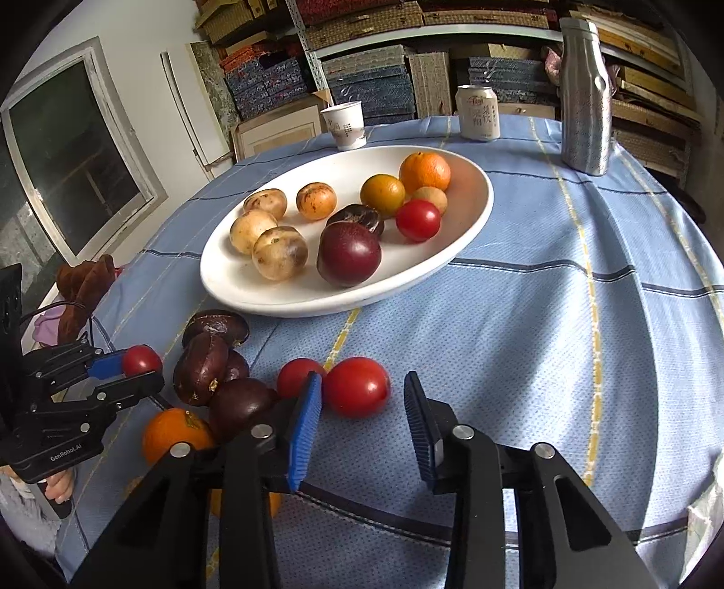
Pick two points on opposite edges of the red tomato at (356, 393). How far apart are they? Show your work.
Actual size ≈ 2.8 cm
Edge pixels: (356, 357), (356, 417)
Size in pixels = 417 - 357 = 60 px
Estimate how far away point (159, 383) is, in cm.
14.7
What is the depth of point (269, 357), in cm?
17.0
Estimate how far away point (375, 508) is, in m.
0.099
